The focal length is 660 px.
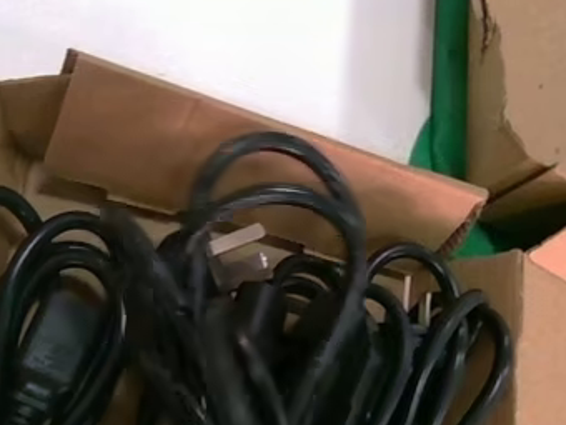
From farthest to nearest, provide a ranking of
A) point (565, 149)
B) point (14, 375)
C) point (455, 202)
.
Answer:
point (565, 149), point (455, 202), point (14, 375)

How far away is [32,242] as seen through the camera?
0.210 meters

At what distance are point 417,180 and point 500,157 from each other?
6.4 centimetres

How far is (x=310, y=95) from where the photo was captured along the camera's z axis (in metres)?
0.327

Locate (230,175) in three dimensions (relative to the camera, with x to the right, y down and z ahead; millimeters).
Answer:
(-20, -13, 241)

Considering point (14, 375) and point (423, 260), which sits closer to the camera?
point (14, 375)

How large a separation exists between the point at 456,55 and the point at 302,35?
3.43 inches

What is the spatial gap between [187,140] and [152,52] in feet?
0.276

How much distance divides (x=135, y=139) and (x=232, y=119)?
1.37 inches

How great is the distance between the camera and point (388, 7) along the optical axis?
1.220 feet

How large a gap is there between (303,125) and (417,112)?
7.0 cm

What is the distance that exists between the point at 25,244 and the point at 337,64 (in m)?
0.193

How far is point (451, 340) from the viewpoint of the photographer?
253mm

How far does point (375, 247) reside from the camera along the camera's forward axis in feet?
0.947

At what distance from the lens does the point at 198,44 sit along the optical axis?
309 mm

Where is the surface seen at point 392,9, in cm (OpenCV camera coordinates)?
(5.8, -11.0, 37.3)

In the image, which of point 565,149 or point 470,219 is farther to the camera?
point 565,149

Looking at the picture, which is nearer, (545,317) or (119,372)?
(119,372)

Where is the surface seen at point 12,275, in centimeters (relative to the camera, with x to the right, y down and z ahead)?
(-8.9, 2.1, 20.5)

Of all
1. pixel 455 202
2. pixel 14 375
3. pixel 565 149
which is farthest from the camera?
pixel 565 149

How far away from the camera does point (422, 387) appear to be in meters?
0.240

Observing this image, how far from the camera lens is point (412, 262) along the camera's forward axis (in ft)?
0.937

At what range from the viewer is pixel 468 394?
0.264 metres
